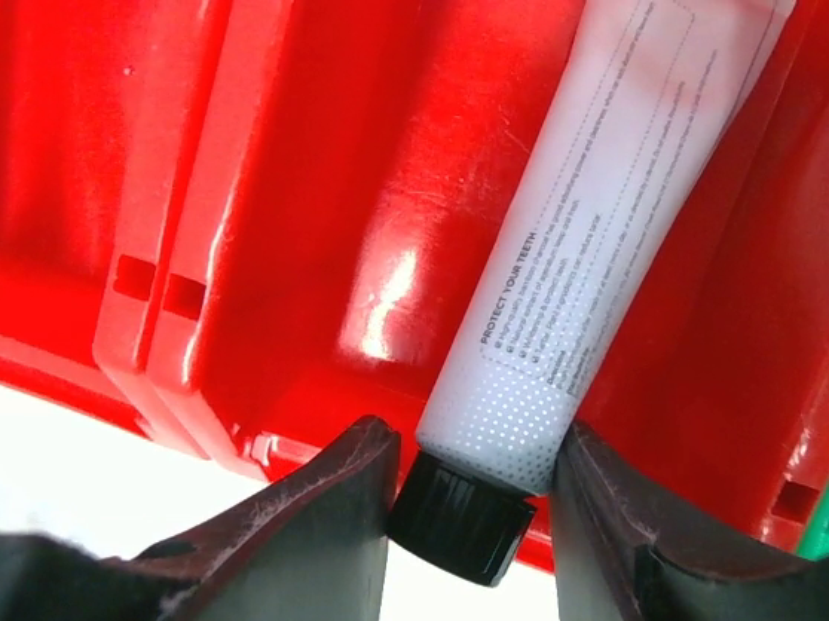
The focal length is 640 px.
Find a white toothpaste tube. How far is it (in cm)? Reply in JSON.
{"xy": [669, 55], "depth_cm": 13.1}
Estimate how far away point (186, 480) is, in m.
0.206
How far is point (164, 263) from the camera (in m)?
0.110
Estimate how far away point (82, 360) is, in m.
0.156
